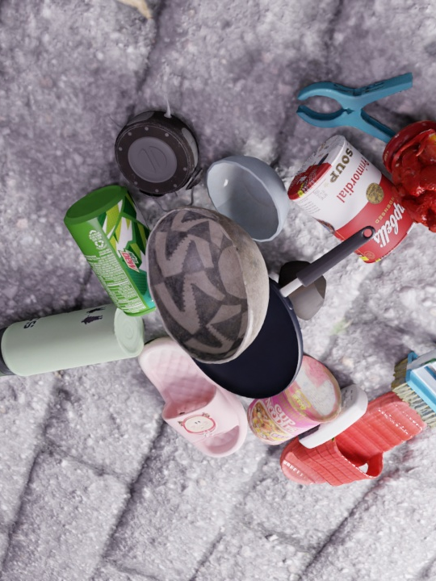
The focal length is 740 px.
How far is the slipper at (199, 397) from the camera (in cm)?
104.1
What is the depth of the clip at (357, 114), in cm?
78.1
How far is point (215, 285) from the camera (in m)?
0.791
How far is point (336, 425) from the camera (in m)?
0.999
